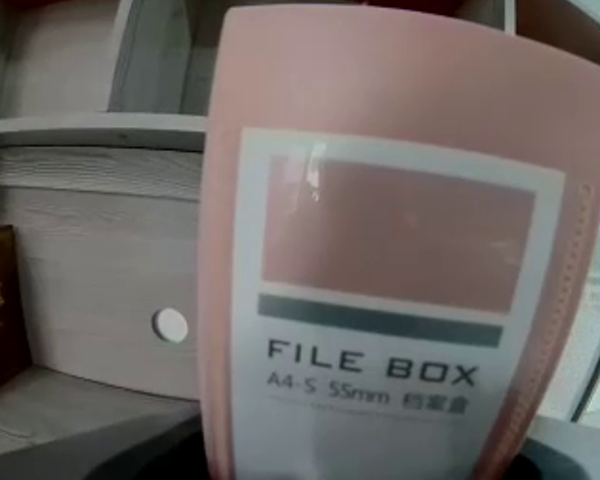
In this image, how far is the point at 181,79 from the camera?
0.986 ft

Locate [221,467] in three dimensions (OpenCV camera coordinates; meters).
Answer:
(-0.021, 0.057, 0.060)

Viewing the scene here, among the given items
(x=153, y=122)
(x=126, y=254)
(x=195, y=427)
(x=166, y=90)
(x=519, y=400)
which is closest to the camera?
(x=519, y=400)

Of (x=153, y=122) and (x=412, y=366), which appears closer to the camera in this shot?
(x=412, y=366)

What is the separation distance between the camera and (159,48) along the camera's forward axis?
0.776 feet

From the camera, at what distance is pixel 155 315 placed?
1.154 feet

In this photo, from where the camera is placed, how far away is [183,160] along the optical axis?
1.002 feet

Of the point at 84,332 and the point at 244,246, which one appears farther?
the point at 84,332

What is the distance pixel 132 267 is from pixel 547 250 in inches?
15.63

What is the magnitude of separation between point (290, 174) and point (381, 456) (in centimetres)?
6.1

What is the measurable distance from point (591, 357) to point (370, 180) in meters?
0.46

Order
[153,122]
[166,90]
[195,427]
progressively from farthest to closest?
[166,90]
[153,122]
[195,427]

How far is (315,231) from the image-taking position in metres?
0.05

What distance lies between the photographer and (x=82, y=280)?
0.34 meters

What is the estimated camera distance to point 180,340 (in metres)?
0.36

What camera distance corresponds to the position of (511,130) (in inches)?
1.52

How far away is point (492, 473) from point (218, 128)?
0.315 ft

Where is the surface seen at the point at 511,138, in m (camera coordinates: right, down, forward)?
(0.034, -0.017, 0.039)

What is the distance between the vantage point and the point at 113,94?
0.622 feet

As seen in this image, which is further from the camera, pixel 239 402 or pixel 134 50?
pixel 134 50

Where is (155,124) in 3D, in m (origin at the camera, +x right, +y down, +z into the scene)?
(-0.104, -0.083, 0.192)

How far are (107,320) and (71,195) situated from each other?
17.2 cm

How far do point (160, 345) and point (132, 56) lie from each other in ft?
1.10
